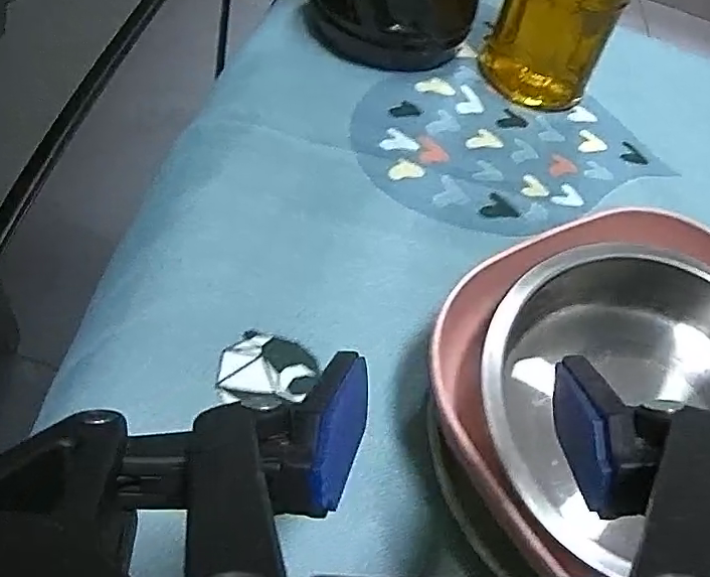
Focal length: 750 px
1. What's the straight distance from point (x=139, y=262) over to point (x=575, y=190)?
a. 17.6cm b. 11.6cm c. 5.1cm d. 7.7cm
a
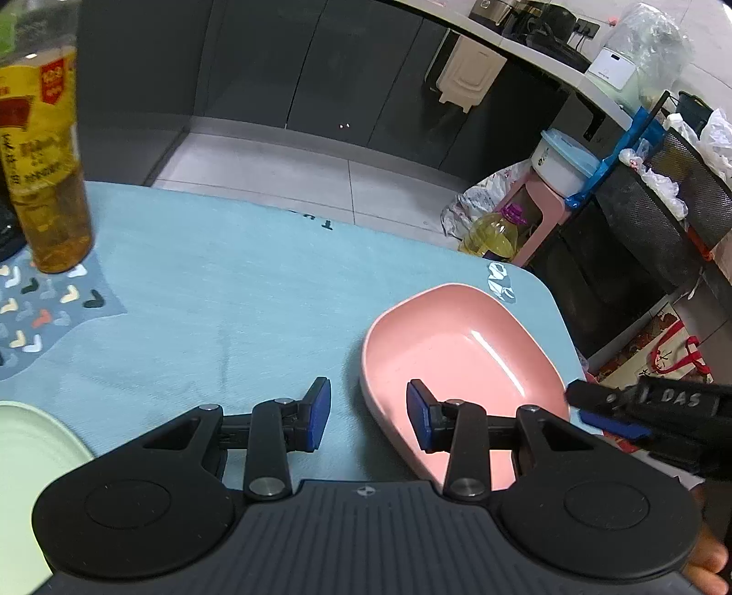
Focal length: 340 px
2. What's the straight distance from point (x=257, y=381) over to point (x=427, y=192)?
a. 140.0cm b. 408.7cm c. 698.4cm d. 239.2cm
a
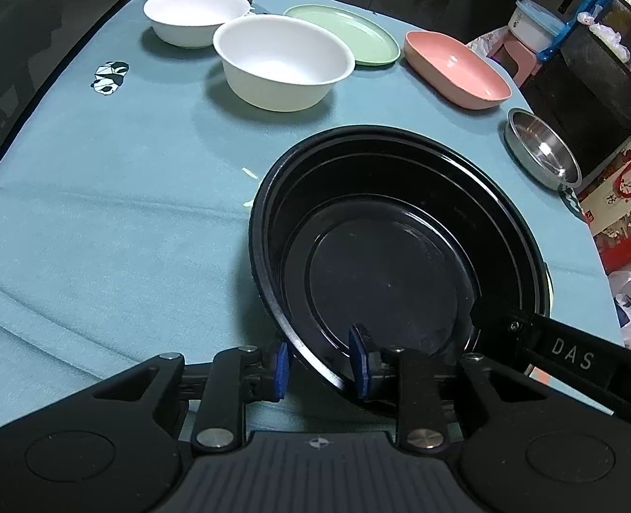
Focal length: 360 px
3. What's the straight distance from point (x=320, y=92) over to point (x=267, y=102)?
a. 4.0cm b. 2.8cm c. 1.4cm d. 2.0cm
a
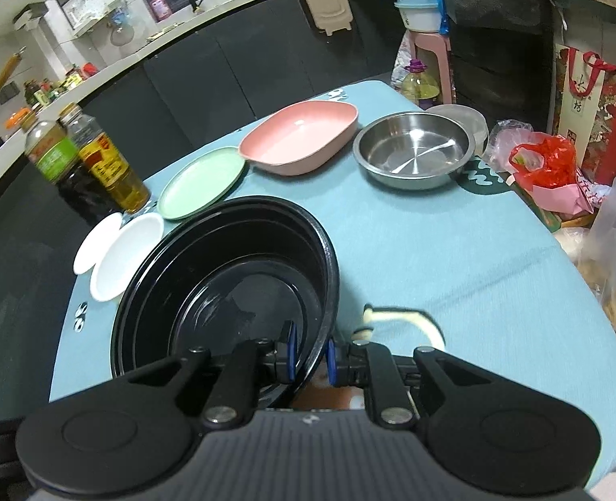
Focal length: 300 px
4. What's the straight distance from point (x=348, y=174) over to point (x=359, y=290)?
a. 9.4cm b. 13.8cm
b
